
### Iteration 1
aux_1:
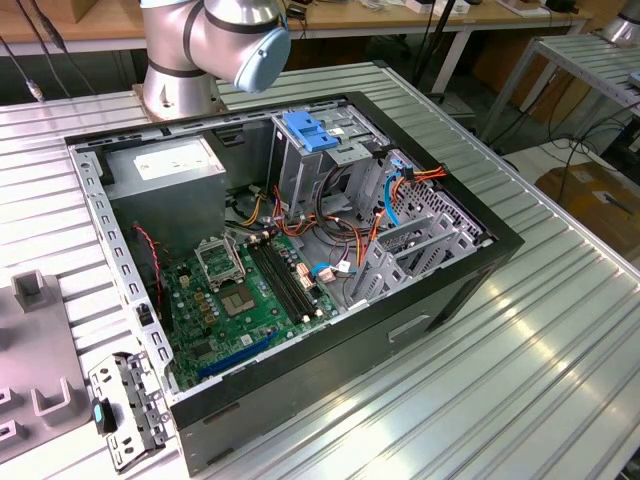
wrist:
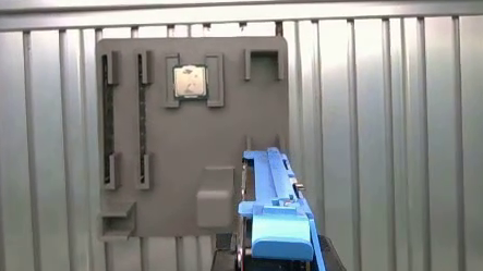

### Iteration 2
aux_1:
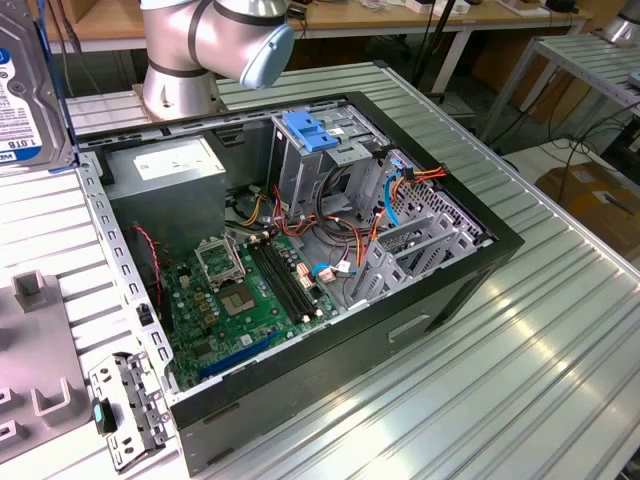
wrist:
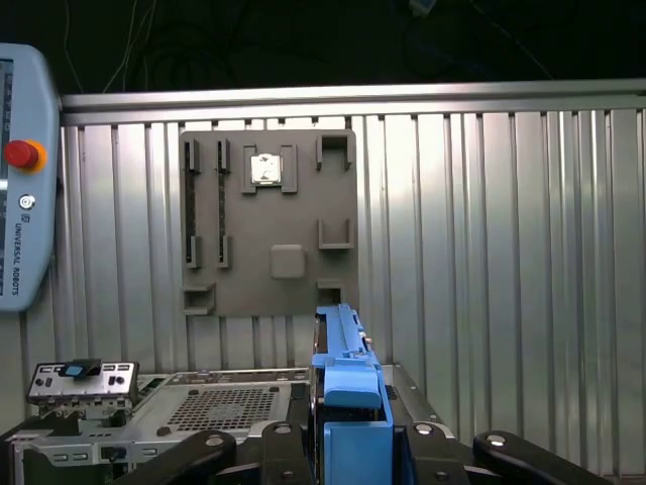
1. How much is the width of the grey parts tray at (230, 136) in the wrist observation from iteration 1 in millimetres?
approximately 199 mm
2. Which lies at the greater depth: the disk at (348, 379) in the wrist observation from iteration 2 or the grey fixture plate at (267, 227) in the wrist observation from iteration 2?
the grey fixture plate
